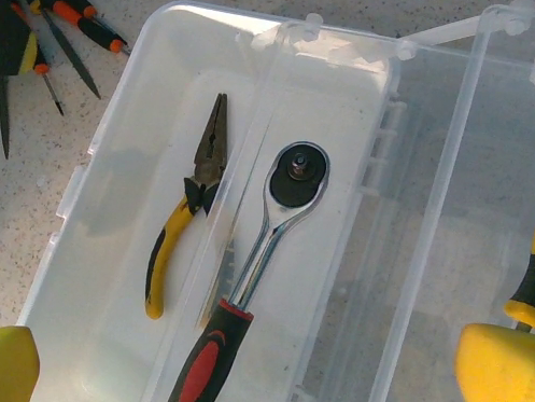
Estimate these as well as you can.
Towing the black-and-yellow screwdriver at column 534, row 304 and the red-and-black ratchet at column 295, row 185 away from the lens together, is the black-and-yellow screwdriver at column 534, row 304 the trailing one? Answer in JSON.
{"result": "yes"}
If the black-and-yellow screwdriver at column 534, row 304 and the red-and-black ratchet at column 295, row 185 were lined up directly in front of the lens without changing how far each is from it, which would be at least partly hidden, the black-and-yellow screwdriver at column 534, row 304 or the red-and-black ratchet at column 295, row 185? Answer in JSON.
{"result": "the red-and-black ratchet"}
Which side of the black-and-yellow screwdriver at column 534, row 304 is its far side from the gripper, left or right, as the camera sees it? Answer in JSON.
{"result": "right"}
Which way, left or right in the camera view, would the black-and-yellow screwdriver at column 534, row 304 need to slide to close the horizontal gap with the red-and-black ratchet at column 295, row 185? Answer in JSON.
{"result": "left"}
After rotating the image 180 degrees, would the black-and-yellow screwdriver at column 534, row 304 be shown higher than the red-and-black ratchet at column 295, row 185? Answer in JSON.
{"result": "yes"}
